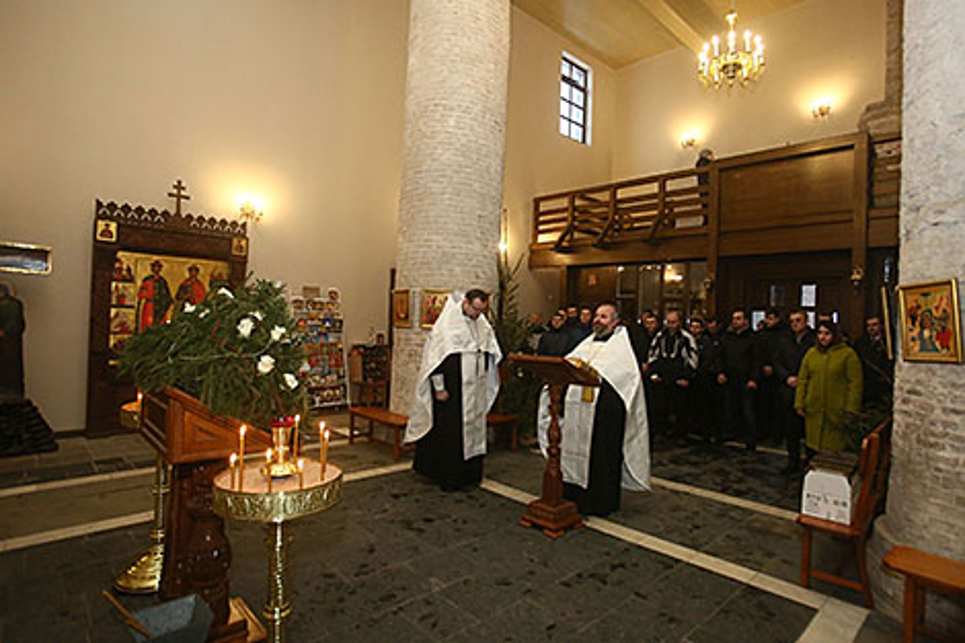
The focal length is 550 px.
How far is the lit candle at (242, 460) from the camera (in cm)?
236.5
